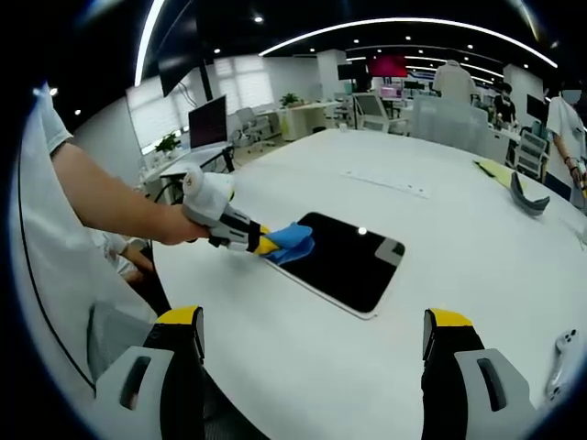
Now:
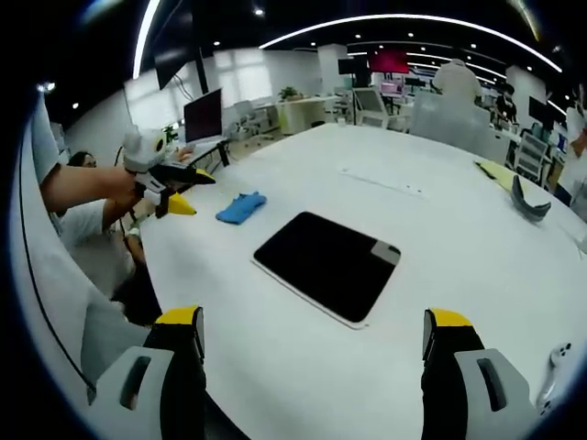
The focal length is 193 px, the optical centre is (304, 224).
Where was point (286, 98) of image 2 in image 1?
[287, 105]
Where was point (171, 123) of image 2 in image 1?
[174, 130]
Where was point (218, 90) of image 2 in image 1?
[223, 97]
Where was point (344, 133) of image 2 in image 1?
[346, 137]
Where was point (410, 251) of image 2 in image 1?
[414, 247]
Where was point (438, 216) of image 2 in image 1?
[440, 213]
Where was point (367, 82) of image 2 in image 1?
[367, 86]
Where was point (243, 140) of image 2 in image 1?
[245, 147]
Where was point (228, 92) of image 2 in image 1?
[230, 99]
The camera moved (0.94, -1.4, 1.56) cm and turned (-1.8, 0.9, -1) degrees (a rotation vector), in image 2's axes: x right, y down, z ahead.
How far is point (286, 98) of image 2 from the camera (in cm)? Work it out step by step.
In image 1: (287, 105)
Lens distortion: too large to triangulate
Depth by eye ~ 352.8 cm
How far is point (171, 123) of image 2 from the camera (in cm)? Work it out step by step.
In image 1: (174, 130)
Lens distortion: too large to triangulate
Depth by eye ~ 300.9 cm
